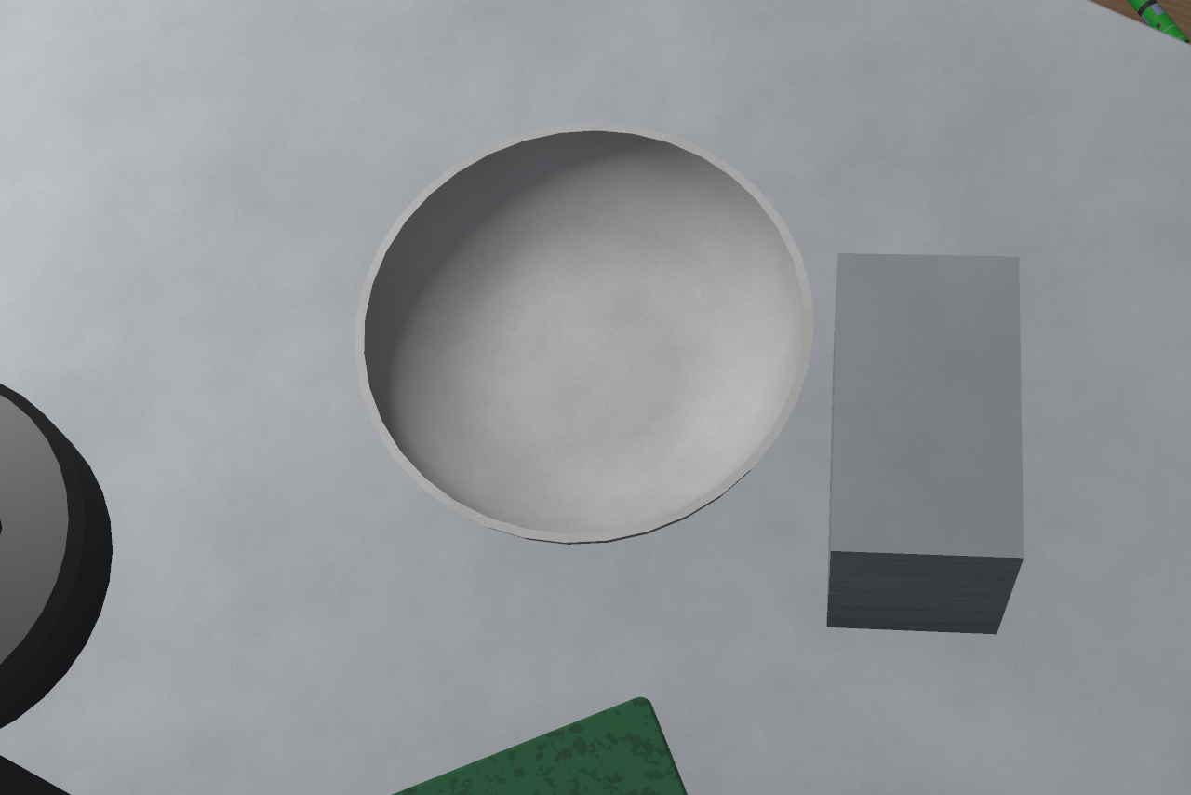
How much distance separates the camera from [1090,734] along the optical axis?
587mm

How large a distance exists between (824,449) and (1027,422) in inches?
2.62

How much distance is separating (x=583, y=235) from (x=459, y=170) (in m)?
0.050

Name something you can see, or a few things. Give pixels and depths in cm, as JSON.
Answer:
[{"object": "block", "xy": [925, 443], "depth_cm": 54.6}]

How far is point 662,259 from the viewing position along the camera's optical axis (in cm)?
65.6

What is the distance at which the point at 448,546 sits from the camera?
63.1cm

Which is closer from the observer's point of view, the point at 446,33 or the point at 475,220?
the point at 475,220

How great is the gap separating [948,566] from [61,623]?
275 millimetres

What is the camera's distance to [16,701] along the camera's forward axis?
60.9 cm

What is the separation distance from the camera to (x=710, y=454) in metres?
0.621

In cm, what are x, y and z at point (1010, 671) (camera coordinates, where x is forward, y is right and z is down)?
(59.7, 12.9, 8.5)

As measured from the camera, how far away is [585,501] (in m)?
0.622

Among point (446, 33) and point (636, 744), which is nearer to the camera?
point (636, 744)

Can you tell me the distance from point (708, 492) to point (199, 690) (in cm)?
17.8

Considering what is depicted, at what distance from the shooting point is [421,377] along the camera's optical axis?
25.16 inches

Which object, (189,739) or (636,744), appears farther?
(189,739)

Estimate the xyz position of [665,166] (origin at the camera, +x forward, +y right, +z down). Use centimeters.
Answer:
(64.5, 2.4, -7.8)

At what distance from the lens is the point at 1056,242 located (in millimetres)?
652
